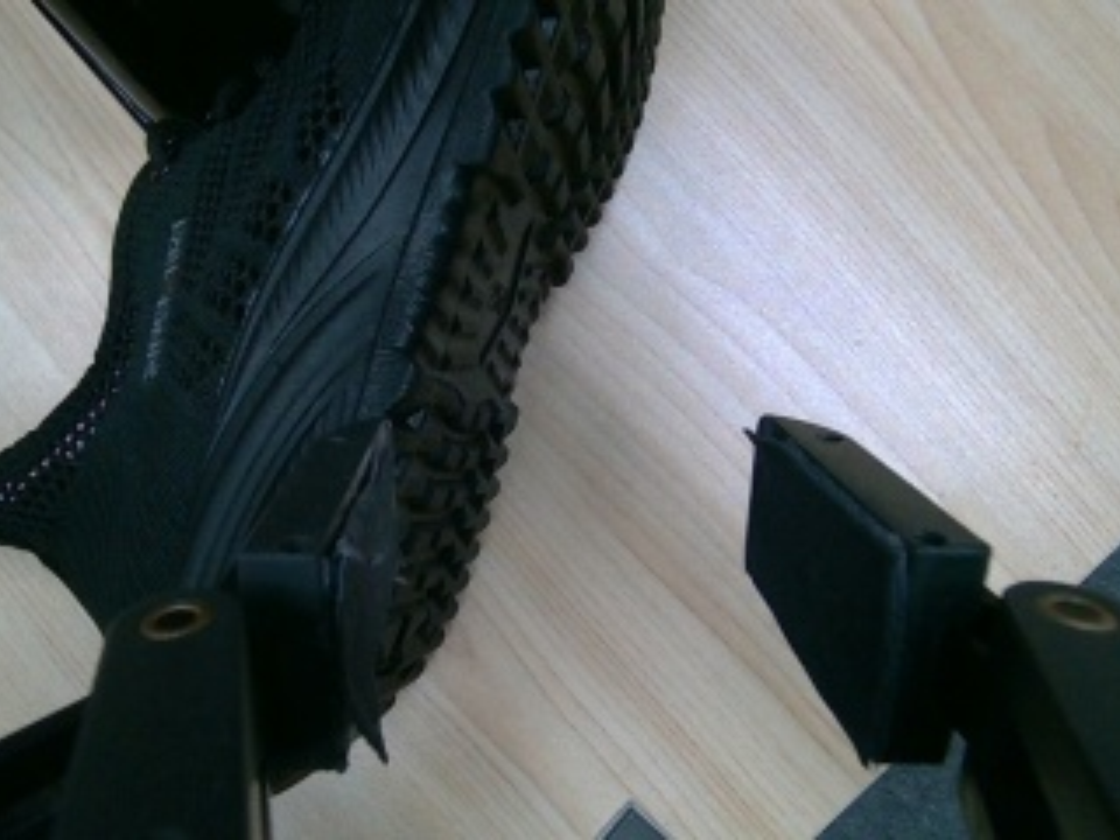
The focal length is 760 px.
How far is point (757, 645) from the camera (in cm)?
21.5
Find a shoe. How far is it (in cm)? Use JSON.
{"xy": [358, 218], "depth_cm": 14.0}
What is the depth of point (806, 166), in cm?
22.7
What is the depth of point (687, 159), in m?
0.23
